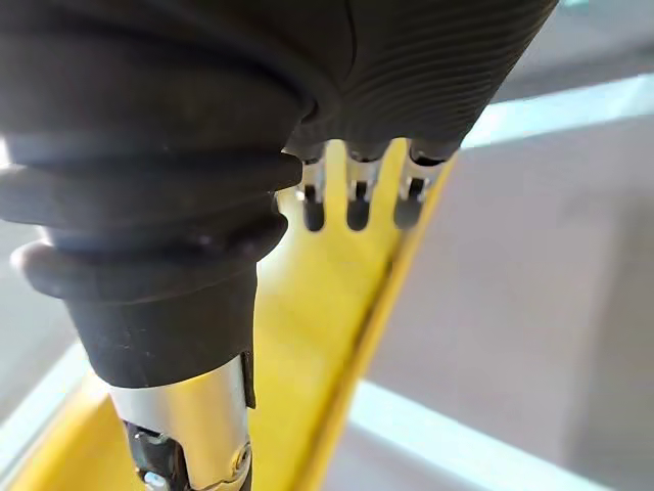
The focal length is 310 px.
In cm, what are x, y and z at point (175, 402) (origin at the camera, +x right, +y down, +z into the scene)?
(-3.5, 3.5, 7.5)

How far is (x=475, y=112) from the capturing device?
8.1 centimetres

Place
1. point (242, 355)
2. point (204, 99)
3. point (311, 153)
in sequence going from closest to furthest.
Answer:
point (204, 99)
point (242, 355)
point (311, 153)

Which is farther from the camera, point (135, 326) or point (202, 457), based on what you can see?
point (202, 457)

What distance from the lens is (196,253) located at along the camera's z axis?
5.7 centimetres

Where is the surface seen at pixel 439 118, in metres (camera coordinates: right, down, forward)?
(0.031, -0.036, 0.080)

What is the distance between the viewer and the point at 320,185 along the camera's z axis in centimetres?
15.0

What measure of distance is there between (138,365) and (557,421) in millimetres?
961

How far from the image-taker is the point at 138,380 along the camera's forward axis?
69mm

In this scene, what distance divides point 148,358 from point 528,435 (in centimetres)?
94.5

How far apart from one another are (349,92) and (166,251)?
49 mm

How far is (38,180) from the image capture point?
43mm

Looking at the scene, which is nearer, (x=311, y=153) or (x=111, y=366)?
(x=111, y=366)

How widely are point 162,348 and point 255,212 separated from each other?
35mm

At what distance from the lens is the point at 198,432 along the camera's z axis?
83mm

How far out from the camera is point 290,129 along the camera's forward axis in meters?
0.064

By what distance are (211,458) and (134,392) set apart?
3.5 cm

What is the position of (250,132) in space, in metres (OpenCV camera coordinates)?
(-0.012, -0.023, 0.056)

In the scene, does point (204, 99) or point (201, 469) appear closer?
point (204, 99)

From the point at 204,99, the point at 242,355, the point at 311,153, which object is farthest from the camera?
the point at 311,153

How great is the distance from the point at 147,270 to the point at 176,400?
39mm

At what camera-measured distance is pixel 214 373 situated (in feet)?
0.250

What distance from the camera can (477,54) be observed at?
0.061 metres
